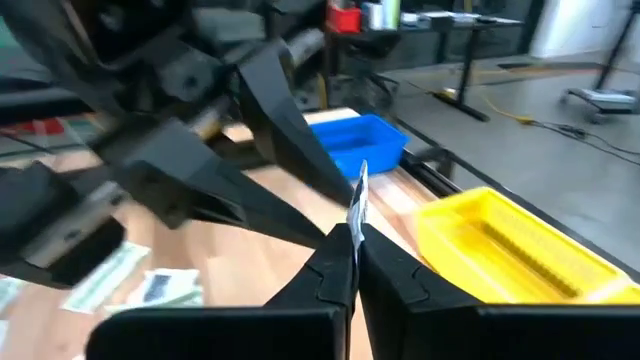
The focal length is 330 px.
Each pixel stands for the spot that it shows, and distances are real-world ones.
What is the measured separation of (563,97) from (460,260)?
3825mm

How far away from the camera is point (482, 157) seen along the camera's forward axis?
2303 millimetres

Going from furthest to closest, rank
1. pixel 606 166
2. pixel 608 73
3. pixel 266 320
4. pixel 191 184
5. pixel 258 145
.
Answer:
pixel 608 73
pixel 606 166
pixel 258 145
pixel 191 184
pixel 266 320

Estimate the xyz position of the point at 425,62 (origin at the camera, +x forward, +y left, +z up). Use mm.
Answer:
(4174, -1283, 1523)

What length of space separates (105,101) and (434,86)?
12.430ft

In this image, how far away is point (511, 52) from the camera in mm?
4359

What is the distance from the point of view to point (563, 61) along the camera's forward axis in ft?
13.595

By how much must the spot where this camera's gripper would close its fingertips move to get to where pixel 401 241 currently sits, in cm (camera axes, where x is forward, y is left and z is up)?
(28.1, -8.0, -5.5)

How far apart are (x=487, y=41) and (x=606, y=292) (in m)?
4.783

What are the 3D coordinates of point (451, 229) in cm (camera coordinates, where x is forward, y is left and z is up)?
(37.8, -14.6, -5.7)

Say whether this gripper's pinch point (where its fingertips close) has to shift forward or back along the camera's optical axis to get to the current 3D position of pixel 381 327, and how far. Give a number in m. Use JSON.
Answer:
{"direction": "back", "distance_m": 0.037}

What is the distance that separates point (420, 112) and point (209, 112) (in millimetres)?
3092

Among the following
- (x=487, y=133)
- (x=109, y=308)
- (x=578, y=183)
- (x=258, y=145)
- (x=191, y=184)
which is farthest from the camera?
(x=487, y=133)

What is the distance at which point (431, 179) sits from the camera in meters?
0.482

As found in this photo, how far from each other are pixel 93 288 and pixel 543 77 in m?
4.678

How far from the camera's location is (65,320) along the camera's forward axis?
299mm

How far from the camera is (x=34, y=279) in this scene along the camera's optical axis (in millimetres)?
122

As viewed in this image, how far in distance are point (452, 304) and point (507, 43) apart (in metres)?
5.190

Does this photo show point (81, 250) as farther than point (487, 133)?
No

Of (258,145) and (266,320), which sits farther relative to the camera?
(258,145)

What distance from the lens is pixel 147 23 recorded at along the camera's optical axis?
128 mm

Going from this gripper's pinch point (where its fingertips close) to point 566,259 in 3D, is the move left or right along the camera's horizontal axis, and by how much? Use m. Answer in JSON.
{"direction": "right", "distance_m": 0.218}

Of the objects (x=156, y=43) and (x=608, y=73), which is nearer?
(x=156, y=43)

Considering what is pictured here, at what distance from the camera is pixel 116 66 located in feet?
0.427

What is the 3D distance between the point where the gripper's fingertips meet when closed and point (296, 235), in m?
0.027

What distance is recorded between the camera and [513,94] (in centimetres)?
334.1

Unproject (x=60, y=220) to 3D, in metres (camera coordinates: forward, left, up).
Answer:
(0.123, 0.102, -0.015)
